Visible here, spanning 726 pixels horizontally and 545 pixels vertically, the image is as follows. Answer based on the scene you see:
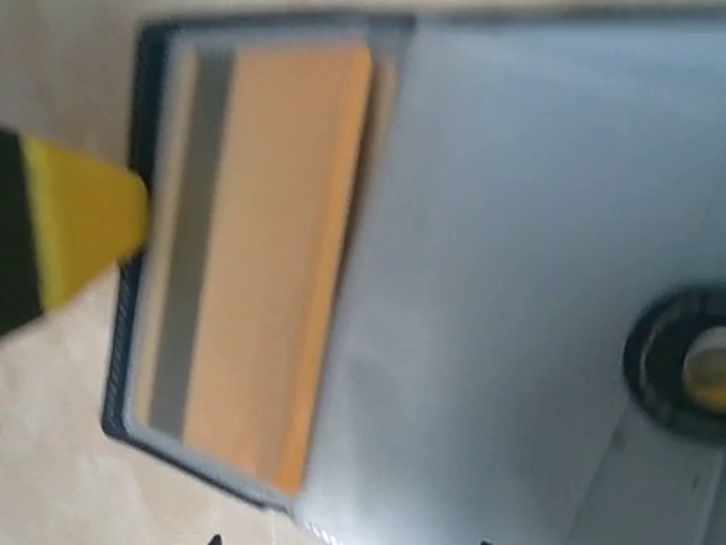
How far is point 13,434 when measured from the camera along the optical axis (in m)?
0.207

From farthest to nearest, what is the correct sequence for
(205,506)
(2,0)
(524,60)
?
1. (2,0)
2. (205,506)
3. (524,60)

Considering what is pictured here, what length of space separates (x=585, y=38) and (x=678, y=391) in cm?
6.2

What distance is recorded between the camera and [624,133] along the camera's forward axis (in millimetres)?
119

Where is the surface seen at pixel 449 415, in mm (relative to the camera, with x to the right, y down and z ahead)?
(16, 27, 131)

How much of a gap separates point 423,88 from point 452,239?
30mm

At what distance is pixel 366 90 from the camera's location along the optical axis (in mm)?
138

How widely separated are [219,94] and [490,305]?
8.0 centimetres

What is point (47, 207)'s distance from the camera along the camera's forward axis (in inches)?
5.30

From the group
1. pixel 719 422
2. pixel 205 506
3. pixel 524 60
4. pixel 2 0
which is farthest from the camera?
pixel 2 0

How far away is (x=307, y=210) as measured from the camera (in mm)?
144

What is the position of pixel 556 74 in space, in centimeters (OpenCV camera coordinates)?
(3.4, -3.4, 12.6)

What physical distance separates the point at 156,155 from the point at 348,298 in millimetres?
64

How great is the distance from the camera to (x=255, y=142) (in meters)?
0.153

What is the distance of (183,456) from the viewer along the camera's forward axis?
16.7cm

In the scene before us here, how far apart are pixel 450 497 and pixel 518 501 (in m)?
0.013

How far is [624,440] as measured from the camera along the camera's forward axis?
11.5cm

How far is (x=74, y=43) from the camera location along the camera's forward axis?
0.642 ft

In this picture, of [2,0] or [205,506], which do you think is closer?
[205,506]

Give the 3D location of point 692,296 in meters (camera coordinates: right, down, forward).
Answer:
(0.048, 0.004, 0.103)

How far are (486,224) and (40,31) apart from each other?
151 millimetres

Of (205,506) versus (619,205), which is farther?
(205,506)

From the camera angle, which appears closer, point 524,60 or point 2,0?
point 524,60
